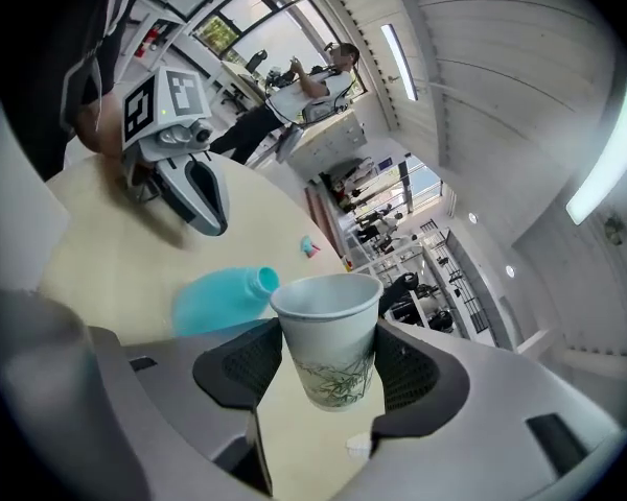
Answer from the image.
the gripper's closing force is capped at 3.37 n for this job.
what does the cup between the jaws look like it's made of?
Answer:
probably paper
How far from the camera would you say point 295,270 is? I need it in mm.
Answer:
roughly 398mm
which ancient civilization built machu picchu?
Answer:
the inca
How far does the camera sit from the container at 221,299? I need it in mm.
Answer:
roughly 129mm
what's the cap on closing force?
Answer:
3.37 n
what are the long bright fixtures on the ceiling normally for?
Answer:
they light up the room.
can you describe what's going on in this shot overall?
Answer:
a gripper is holding a patterned cup above a pale table, with a turquoise bottle-like object lying nearby. another handheld gripper with black and white square markers is on the left. behind it is a busy indoor workspace with people, desks and bright ceiling lights.
